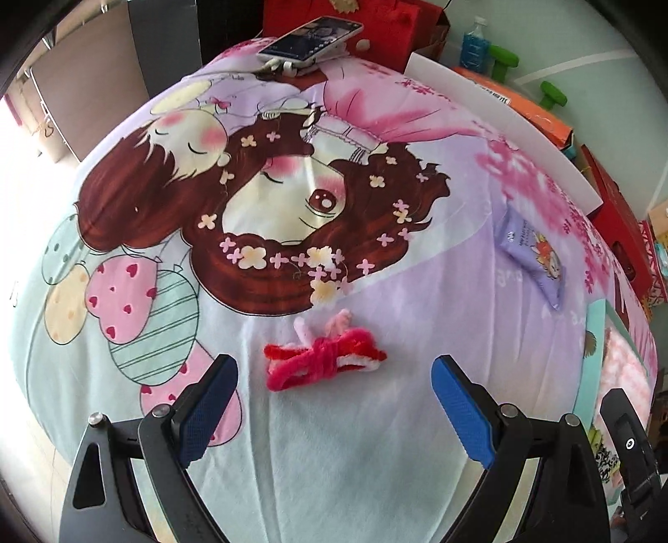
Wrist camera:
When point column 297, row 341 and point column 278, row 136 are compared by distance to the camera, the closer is point column 297, row 341.
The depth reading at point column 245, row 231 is 15.1 cm.
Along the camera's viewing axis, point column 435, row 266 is 16.1 cm out.
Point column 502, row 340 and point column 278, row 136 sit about 23.2 cm from each other.
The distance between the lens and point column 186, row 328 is 12.8 cm.
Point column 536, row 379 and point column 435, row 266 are 12.9 cm apart.
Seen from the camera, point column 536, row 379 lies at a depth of 14.7 cm.
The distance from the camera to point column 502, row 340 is 15.3 cm.
